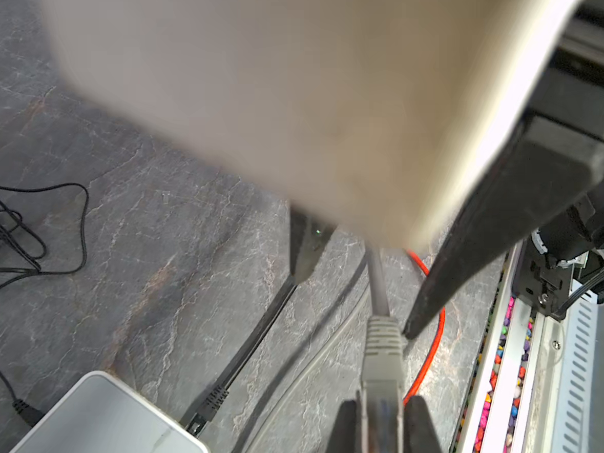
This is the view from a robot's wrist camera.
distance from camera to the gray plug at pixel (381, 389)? Roughly 87 mm.
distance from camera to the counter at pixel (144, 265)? Roughly 338 mm.
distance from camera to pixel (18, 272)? Roughly 323 mm.
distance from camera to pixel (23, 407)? Roughly 285 mm.
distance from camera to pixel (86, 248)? Roughly 340 mm.
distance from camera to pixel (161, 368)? Roughly 303 mm.
